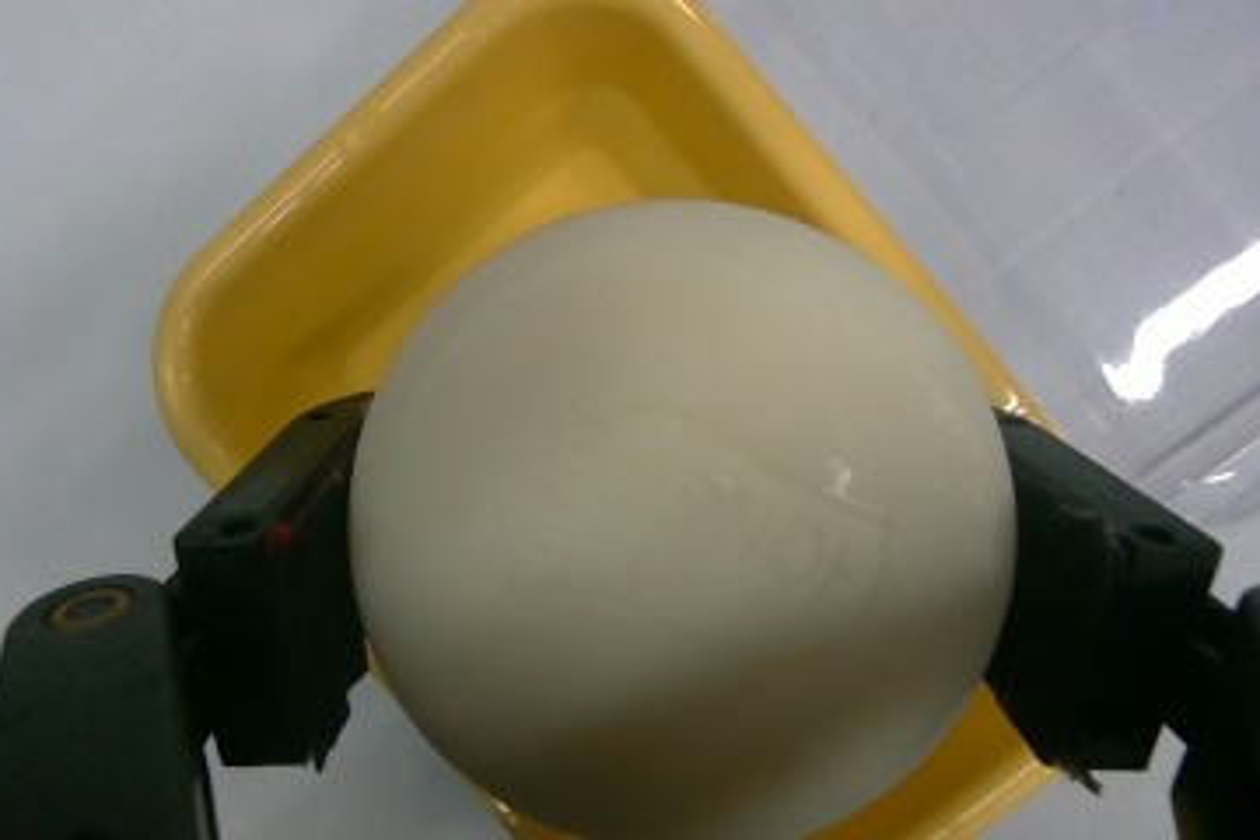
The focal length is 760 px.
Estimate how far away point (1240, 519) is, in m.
0.13
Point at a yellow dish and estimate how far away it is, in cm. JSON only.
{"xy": [565, 106], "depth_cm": 12.0}
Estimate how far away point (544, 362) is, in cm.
6.9
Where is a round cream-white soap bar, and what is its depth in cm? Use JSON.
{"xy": [684, 526], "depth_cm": 6.6}
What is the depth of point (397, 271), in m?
0.13
